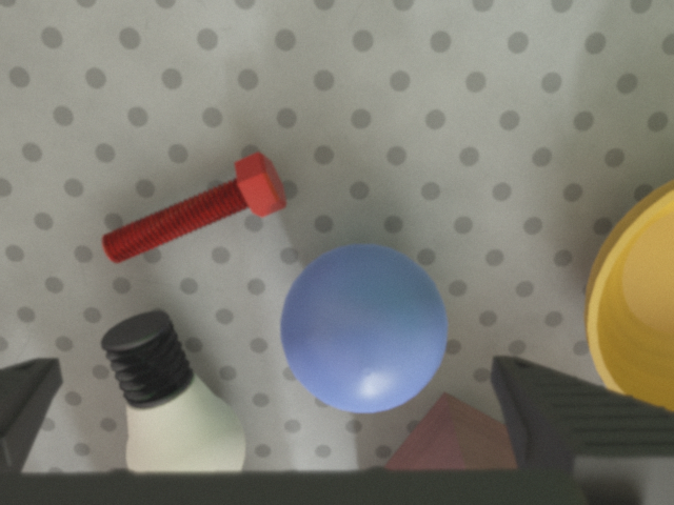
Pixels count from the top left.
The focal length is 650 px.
Compute the x-y correction (gripper frame, no approach) needed to point the gripper at the bulb @ column 170, row 402. Just 0.045 metres left and 0.061 metres down.
Side of the ball @ column 363, row 327 with respect to the end effector: left or right? Right!
Are the gripper fingertips closer than 0.23 metres to the bolt @ column 201, row 209? (Y/N) Y.
left/right distance from the fingertips to the spot at pixel column 536, row 271 Around 0.090 metres right.
Is the spot at pixel column 610, row 35 leftwards compared to the claw? (Y/N) N.
how far is the bulb @ column 170, row 402 in front of gripper along the direction its pointing Close to 0.072 metres.
Along the line the hand is pointing, how far ahead of the fingertips does the ball @ column 363, row 327 lie? Approximately 0.052 metres.
